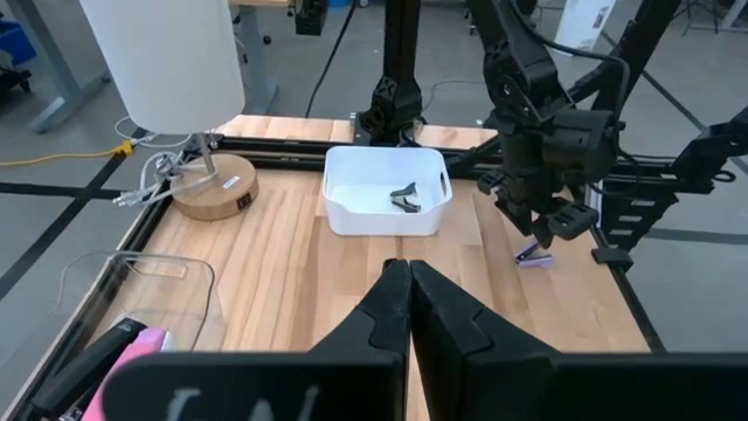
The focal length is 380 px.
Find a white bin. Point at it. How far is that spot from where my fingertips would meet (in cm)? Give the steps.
Where the fingertips would meet: pixel (412, 280), depth ≈ 11.0 cm
White bin: pixel (367, 171), depth ≈ 66.8 cm
Ahead = object depth - fingertip depth = 66.8 - 11.0 = 55.8 cm
Right of the fingertips ≈ -2.7 cm
Down from the fingertips ≈ -9.5 cm
Straight-line distance = √(ahead² + right² + down²) = √(55.8² + (-2.7)² + (-9.5)²) = 56.7 cm
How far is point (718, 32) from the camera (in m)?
4.075
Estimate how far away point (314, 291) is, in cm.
53.4
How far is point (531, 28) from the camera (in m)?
0.427
